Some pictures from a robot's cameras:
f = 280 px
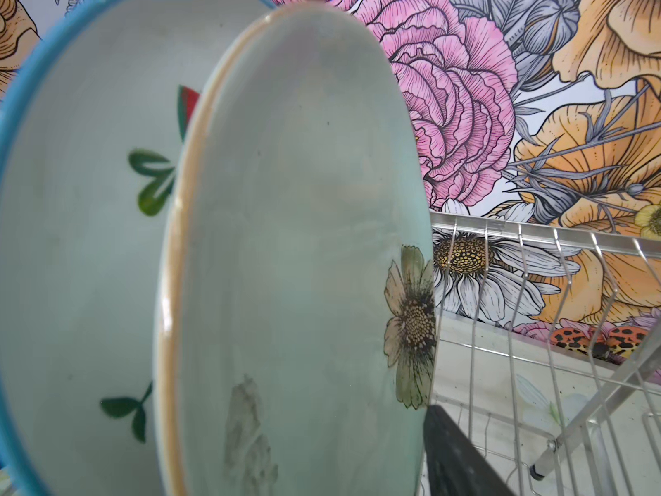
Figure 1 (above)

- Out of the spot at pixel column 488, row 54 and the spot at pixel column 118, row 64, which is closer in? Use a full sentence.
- Comparing the spot at pixel column 488, row 54 and the spot at pixel column 118, row 64, the smaller distance from the camera belongs to the spot at pixel column 118, row 64.
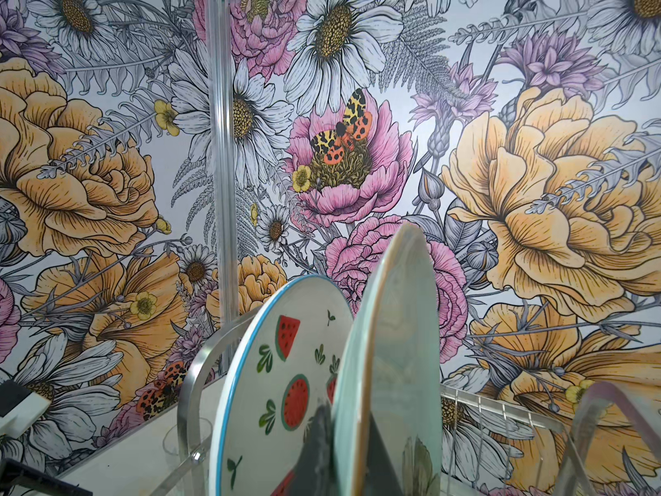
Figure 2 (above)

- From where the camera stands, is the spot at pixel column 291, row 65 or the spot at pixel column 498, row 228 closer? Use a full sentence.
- From the camera's viewpoint, the closer of the spot at pixel column 291, row 65 and the spot at pixel column 498, row 228 is the spot at pixel column 498, row 228.
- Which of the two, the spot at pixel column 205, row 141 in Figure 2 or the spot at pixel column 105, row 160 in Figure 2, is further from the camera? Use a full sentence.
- Comparing the spot at pixel column 105, row 160 in Figure 2 and the spot at pixel column 205, row 141 in Figure 2, the more distant object is the spot at pixel column 205, row 141 in Figure 2.
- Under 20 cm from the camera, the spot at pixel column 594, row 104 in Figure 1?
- nope
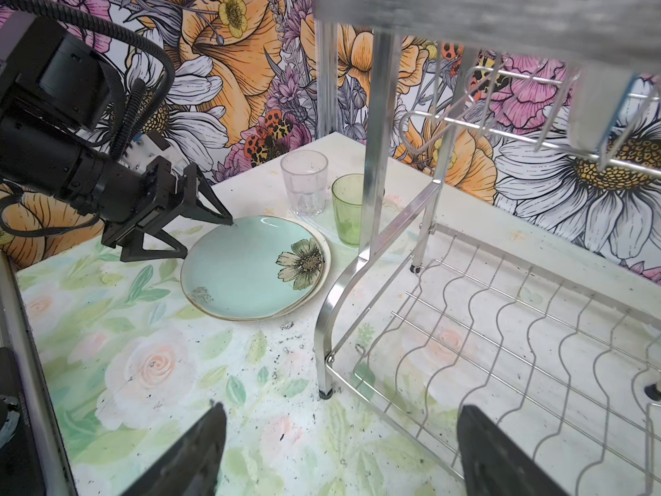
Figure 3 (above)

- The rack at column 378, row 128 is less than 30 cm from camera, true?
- yep
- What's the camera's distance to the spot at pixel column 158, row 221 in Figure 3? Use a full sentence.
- The spot at pixel column 158, row 221 in Figure 3 has a depth from the camera of 31.4 cm.
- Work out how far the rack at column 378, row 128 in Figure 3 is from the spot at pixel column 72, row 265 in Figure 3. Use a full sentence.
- Taking depth into account, the rack at column 378, row 128 in Figure 3 and the spot at pixel column 72, row 265 in Figure 3 are 53.1 cm apart.
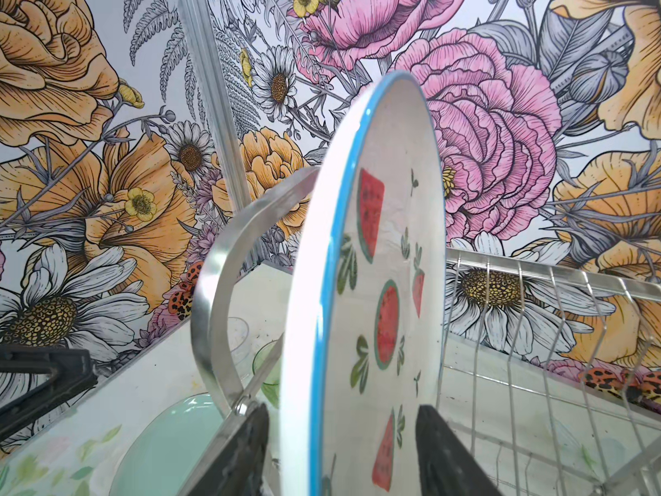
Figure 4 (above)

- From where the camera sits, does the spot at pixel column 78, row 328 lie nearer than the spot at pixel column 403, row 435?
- nope
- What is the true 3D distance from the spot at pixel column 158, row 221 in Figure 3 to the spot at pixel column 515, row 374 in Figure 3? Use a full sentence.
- Going straight from the spot at pixel column 158, row 221 in Figure 3 to the spot at pixel column 515, row 374 in Figure 3 covers 44.8 cm.
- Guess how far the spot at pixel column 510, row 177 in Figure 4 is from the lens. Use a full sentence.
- The camera is separated from the spot at pixel column 510, row 177 in Figure 4 by 41.6 cm.
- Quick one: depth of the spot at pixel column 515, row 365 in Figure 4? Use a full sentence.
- The distance from the camera to the spot at pixel column 515, row 365 in Figure 4 is 51.4 cm.
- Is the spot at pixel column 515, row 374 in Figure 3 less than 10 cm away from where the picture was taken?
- nope
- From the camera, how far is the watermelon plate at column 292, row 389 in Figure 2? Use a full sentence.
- The distance from the camera to the watermelon plate at column 292, row 389 in Figure 2 is 22.7 cm.
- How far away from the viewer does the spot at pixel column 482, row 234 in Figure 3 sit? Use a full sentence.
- From where the picture was taken, the spot at pixel column 482, row 234 in Figure 3 is about 49.7 cm away.
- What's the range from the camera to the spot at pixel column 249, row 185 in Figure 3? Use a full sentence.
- The spot at pixel column 249, row 185 in Figure 3 lies at roughly 61.0 cm from the camera.
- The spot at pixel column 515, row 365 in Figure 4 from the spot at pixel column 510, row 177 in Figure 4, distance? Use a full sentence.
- The real-world distance between the spot at pixel column 515, row 365 in Figure 4 and the spot at pixel column 510, row 177 in Figure 4 is approximately 33.9 cm.
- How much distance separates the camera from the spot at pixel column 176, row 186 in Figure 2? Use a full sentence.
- The camera's distance to the spot at pixel column 176, row 186 in Figure 2 comes out to 71.4 cm.
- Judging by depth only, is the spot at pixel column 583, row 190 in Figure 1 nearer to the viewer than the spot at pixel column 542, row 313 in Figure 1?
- yep
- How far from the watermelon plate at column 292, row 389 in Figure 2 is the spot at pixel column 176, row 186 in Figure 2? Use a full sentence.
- Between the spot at pixel column 176, row 186 in Figure 2 and the watermelon plate at column 292, row 389 in Figure 2, the distance is 65.0 cm.
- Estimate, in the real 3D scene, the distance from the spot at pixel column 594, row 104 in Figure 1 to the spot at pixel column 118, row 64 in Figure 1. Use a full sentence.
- The straight-line distance between the spot at pixel column 594, row 104 in Figure 1 and the spot at pixel column 118, row 64 in Figure 1 is 46.3 cm.
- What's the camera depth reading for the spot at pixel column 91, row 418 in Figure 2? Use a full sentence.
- From the lens, the spot at pixel column 91, row 418 in Figure 2 is about 61.9 cm away.
